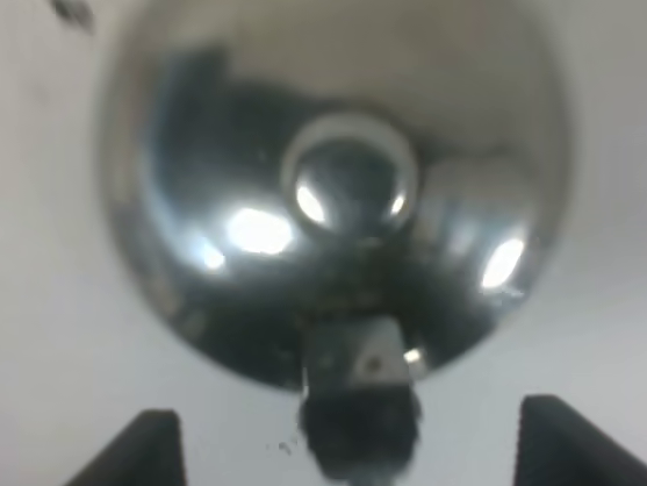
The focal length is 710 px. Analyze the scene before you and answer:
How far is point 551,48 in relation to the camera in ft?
0.654

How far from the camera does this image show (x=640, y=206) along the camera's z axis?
207mm

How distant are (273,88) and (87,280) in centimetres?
7.5

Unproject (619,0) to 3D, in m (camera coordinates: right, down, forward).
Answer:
(0.081, -0.066, 0.198)

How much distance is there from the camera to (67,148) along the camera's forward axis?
0.195 m

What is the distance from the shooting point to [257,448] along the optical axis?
211mm

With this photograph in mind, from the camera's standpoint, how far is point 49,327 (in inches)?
7.99

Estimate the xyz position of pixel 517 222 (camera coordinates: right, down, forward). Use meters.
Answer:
(0.055, -0.006, 0.202)

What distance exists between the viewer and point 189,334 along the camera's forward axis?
200 mm

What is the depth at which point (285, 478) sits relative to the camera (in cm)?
21.3

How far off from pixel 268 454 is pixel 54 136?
110 millimetres

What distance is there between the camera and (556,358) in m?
0.214

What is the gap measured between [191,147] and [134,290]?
45 millimetres

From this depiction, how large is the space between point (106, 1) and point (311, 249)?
8.5 centimetres

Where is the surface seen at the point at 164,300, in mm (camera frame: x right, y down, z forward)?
(-45, 16, 198)

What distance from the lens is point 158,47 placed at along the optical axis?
190mm

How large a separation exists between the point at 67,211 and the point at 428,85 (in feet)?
0.345
